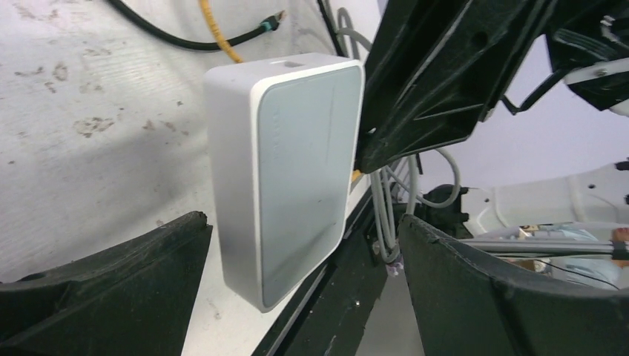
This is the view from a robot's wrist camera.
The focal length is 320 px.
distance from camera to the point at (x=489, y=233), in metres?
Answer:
~0.489 m
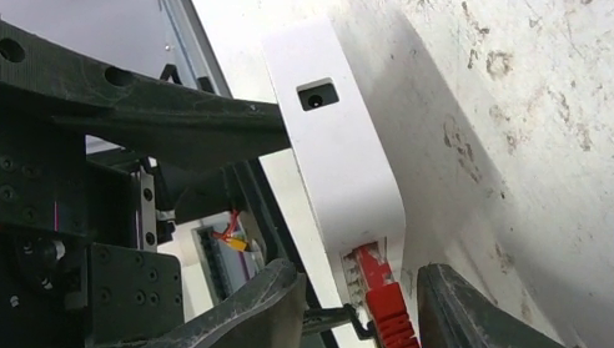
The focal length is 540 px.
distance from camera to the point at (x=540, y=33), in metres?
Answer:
~0.117 m
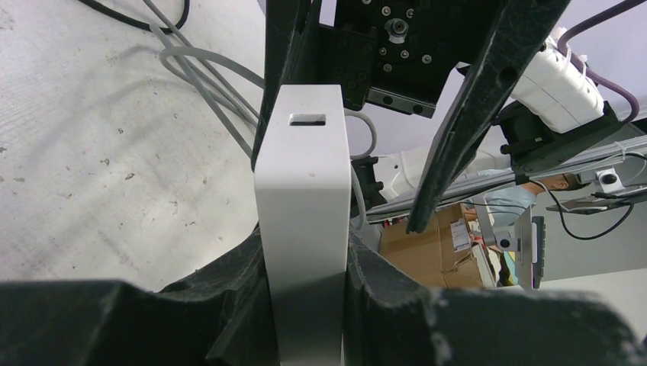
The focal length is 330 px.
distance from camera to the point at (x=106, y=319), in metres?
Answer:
~0.033 m
